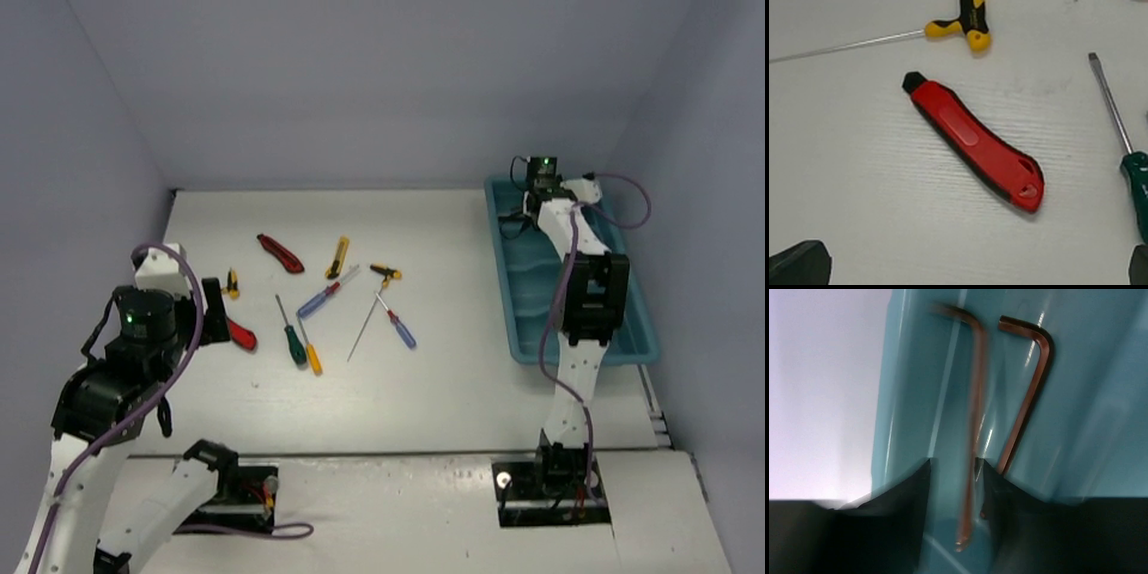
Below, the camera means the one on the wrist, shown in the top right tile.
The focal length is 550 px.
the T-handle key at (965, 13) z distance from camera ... 0.484 metres
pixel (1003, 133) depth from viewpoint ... 0.461 metres
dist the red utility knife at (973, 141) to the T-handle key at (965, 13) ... 0.118 metres
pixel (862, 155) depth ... 0.468 metres
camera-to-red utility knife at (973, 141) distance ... 0.440 metres
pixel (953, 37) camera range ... 0.492 metres
